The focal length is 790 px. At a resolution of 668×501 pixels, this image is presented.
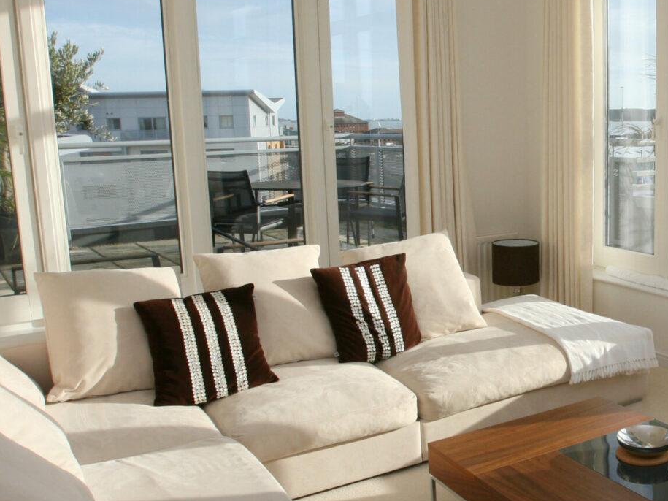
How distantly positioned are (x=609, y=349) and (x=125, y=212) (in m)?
2.64

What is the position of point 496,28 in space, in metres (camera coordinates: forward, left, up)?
(5.21, -1.07, 1.46)

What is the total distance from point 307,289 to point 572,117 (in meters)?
2.18

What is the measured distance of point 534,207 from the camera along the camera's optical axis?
5420 mm

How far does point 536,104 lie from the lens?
5261 millimetres

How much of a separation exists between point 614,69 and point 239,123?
2.30 metres

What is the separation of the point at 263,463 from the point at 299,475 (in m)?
0.17

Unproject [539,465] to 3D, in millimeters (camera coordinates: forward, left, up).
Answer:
(2643, -697, -731)

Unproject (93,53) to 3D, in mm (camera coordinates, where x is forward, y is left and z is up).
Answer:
(4206, 1270, 1036)

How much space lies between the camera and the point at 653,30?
449cm

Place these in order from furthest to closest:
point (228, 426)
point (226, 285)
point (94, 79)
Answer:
point (94, 79), point (226, 285), point (228, 426)

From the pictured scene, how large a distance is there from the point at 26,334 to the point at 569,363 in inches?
96.1

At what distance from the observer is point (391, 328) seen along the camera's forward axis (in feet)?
12.1

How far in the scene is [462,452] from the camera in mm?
2779

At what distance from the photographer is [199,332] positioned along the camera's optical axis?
3.27 m

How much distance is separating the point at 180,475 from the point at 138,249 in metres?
2.20

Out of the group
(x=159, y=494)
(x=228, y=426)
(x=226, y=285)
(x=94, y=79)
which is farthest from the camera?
(x=94, y=79)

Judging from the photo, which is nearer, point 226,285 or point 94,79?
point 226,285

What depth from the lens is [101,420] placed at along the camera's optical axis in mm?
2923

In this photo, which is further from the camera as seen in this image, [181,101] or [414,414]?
[181,101]

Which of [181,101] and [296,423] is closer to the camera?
[296,423]

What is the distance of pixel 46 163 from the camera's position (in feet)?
13.4

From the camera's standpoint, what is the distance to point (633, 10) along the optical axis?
4.63m
